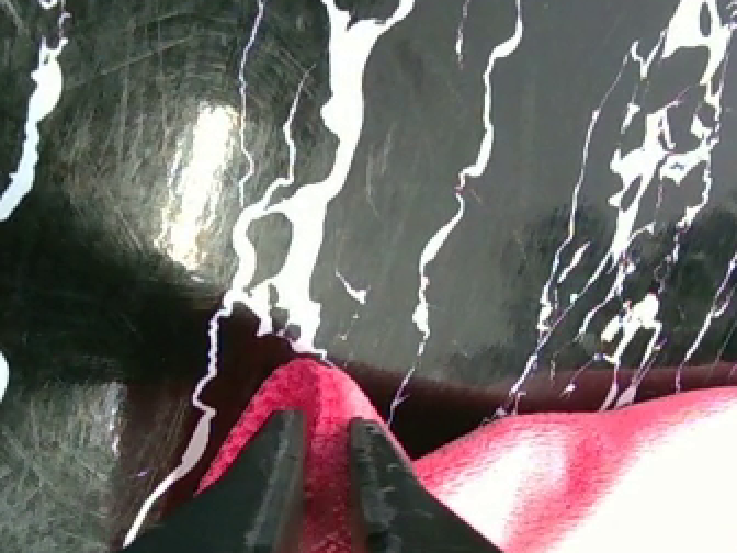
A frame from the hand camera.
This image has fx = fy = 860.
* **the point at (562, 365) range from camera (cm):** 23.0
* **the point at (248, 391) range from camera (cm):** 16.2
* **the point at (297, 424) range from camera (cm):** 13.2
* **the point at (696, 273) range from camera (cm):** 25.5
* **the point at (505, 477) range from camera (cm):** 20.2
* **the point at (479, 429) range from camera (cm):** 21.1
